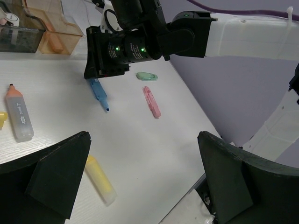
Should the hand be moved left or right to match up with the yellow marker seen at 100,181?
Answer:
left
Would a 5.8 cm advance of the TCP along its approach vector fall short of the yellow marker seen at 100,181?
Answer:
nope
